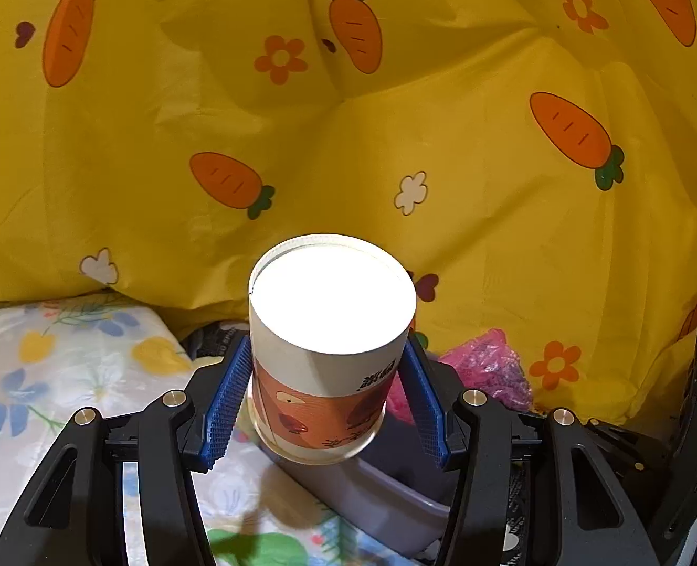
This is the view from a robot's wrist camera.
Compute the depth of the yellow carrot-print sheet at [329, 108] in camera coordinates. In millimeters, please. 512 mm
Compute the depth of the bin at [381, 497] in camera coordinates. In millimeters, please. 202 mm
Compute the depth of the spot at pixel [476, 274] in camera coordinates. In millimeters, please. 462 mm
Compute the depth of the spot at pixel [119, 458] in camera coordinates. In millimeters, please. 60 mm
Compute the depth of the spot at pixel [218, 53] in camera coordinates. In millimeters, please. 358 mm
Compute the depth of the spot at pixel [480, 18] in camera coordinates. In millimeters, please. 302 mm
